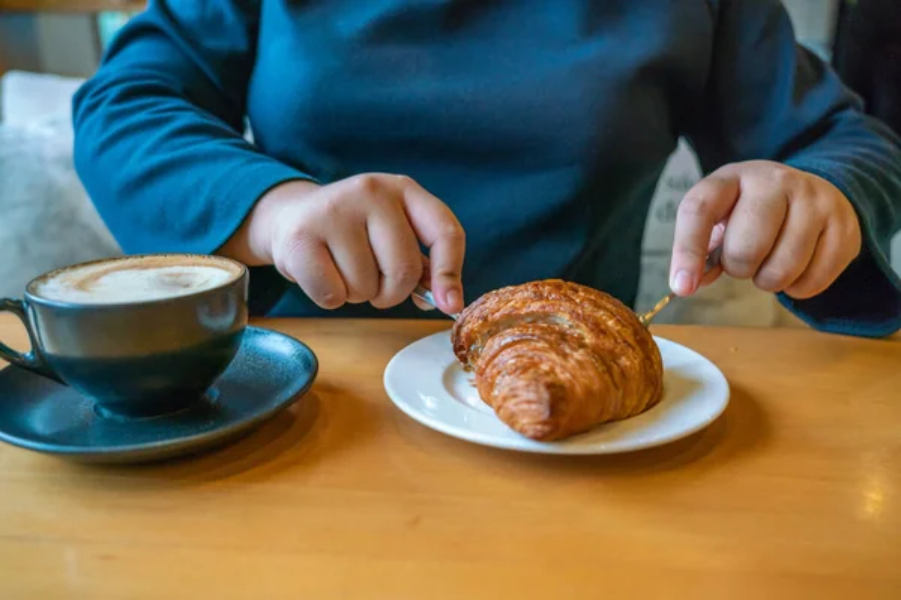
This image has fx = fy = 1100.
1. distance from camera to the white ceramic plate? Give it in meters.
Close to 0.508 m.
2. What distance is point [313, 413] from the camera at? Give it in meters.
0.550 m or so.
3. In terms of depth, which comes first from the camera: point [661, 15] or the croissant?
The croissant is closest.
